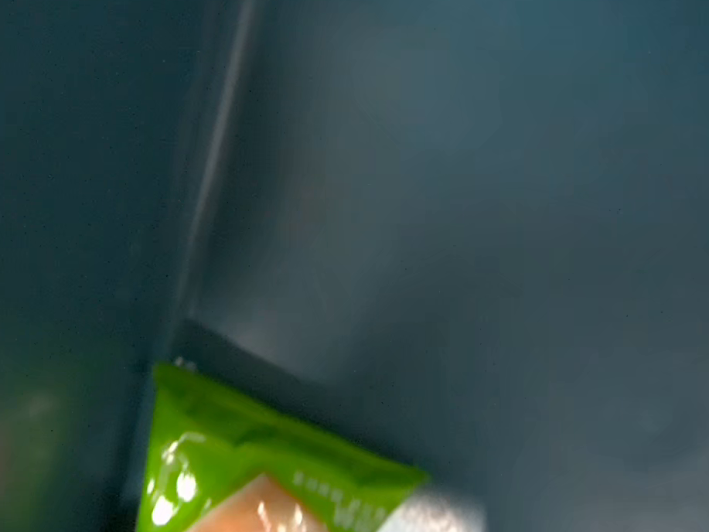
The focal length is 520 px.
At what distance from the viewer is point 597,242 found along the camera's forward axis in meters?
0.107

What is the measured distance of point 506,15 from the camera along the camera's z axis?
0.335 ft

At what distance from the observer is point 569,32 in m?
0.101

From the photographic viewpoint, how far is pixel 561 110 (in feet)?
0.338

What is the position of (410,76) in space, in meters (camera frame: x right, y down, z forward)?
(0.010, -0.033, 0.107)

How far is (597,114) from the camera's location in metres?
0.102

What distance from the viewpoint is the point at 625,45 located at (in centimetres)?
10.0

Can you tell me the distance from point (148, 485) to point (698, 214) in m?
0.119

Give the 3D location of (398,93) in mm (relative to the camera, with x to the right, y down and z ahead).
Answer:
(8, -30, 108)

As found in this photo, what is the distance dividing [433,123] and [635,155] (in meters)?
0.037

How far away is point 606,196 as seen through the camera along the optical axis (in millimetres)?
105

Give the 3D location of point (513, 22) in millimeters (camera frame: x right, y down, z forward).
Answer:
(27, -40, 102)

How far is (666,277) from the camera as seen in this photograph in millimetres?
106

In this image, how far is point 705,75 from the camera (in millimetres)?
100
